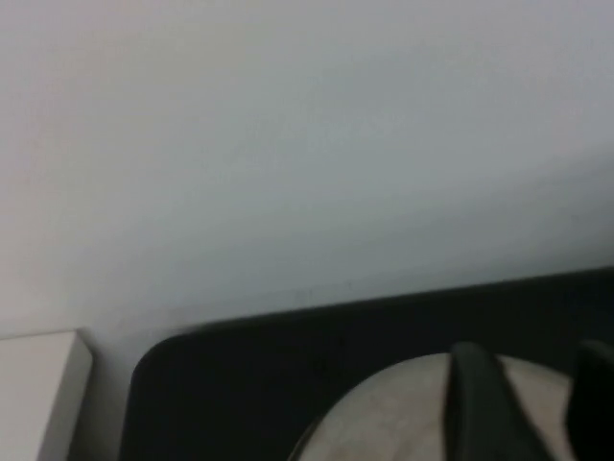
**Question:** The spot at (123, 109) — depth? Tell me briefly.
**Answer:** 345 mm.

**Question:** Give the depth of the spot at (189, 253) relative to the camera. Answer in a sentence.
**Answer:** The spot at (189, 253) sits about 419 mm away.

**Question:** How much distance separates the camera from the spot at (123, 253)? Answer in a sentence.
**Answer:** The camera is 416 mm from the spot at (123, 253).

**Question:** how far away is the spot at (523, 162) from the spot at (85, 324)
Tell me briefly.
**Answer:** Somewhere around 346 mm.

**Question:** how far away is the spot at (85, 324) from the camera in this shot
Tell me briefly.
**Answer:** Close to 459 mm.

